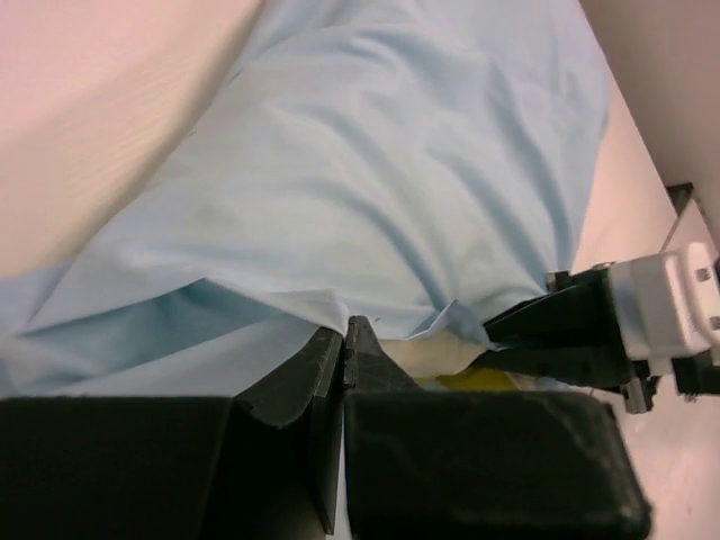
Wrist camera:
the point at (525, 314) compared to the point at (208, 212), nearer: The point at (208, 212)
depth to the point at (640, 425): 646 mm
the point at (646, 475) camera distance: 643 mm
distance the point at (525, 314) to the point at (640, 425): 533 mm
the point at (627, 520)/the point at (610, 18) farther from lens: The point at (610, 18)
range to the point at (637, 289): 191 mm
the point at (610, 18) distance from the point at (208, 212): 796 mm
